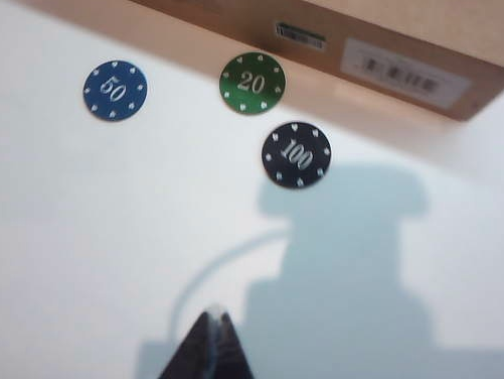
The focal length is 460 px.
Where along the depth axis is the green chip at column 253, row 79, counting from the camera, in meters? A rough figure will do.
0.27
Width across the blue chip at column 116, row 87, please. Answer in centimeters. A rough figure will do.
4
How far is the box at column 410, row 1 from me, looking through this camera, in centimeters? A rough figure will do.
20
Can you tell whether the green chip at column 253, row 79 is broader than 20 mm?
yep
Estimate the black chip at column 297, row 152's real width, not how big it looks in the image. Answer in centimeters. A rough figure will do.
4
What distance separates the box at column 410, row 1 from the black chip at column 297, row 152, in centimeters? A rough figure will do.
10
